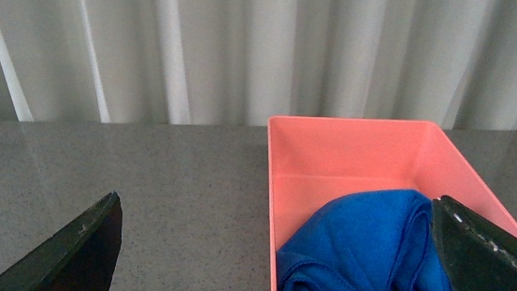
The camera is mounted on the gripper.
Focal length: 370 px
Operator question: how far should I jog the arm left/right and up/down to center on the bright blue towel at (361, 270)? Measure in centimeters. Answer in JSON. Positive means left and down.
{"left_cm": -10.4, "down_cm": 22.1}
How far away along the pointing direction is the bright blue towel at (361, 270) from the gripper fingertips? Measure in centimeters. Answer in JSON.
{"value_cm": 15.2}
